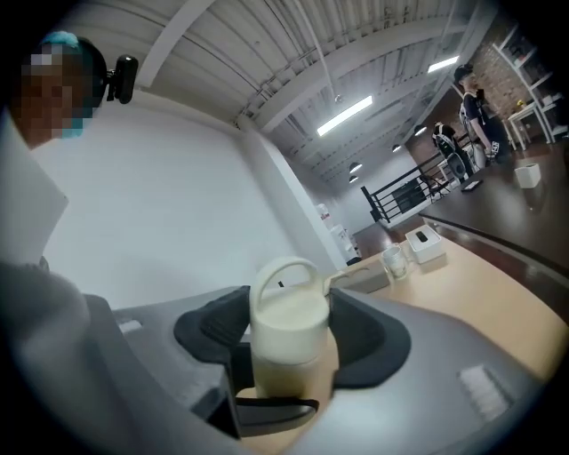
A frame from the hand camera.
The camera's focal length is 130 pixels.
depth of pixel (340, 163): 17 ft
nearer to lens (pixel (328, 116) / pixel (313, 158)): pixel (328, 116)
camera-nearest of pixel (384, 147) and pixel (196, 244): pixel (196, 244)
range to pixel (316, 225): 5 ft
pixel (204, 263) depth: 2 ft
